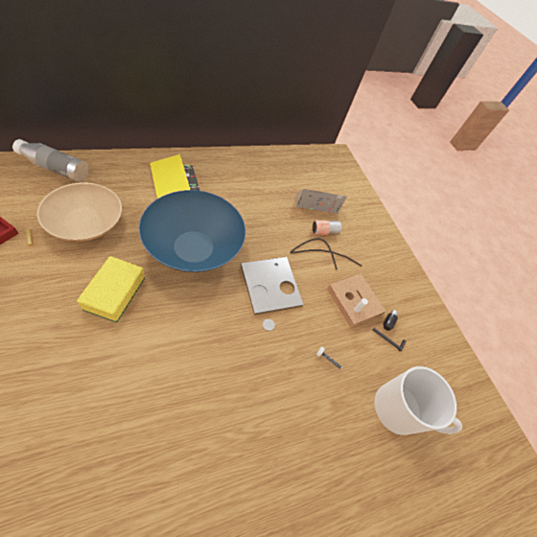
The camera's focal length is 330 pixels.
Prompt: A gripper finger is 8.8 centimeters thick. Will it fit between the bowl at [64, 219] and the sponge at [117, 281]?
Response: No.

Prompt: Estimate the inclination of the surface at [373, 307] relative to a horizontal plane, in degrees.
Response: 0

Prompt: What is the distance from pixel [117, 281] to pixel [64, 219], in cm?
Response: 21.0

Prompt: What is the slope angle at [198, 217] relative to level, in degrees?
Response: 40

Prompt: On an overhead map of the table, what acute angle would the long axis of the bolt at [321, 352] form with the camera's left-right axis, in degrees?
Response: 37

